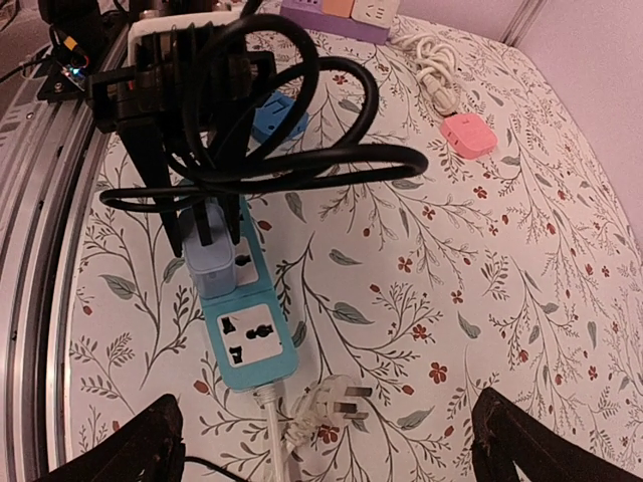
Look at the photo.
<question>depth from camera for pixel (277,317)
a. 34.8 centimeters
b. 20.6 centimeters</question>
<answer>b</answer>
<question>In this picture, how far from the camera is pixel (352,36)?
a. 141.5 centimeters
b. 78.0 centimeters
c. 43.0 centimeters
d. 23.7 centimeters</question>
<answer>c</answer>
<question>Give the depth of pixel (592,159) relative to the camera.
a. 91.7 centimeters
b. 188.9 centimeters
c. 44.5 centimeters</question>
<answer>c</answer>
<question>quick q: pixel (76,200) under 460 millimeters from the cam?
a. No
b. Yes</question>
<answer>b</answer>
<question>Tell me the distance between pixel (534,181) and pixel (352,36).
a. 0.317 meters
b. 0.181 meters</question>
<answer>a</answer>
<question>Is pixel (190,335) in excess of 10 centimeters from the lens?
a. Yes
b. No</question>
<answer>a</answer>
